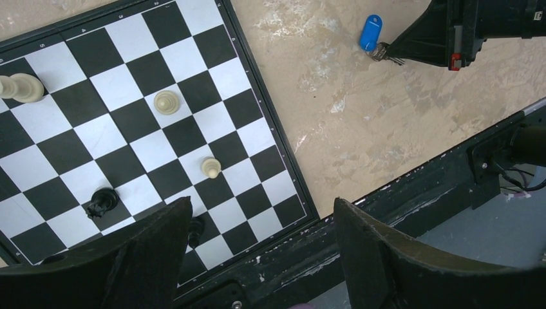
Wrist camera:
Give the depth of the spot at pixel x=300, y=78 relative to the camera. In cm, please.
roughly 34.6 cm
Taking 70 cm as the threshold, is the spot at pixel x=235, y=82 beyond it from the camera? (yes/no)
no
depth from camera for the spot at pixel x=311, y=176
In cm, please.
roughly 38.0 cm
If you measured from the camera, would the spot at pixel x=281, y=252 or the spot at pixel x=520, y=95 be closer?
the spot at pixel x=281, y=252
farther from camera: the spot at pixel x=357, y=147 than the spot at pixel x=299, y=14? (yes/no)
yes
